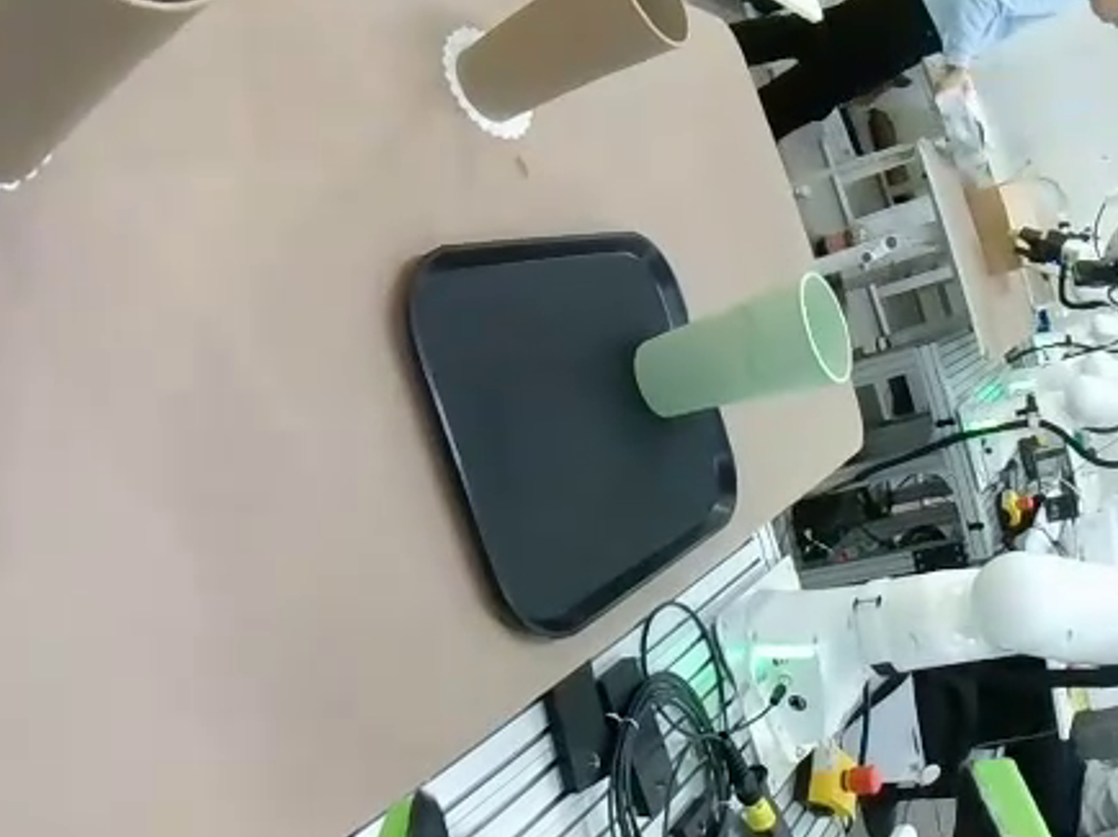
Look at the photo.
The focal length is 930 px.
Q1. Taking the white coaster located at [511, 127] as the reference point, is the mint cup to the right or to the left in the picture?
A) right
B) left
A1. A

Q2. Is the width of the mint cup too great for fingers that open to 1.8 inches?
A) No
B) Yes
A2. B

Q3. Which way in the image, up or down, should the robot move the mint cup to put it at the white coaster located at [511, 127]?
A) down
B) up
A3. B

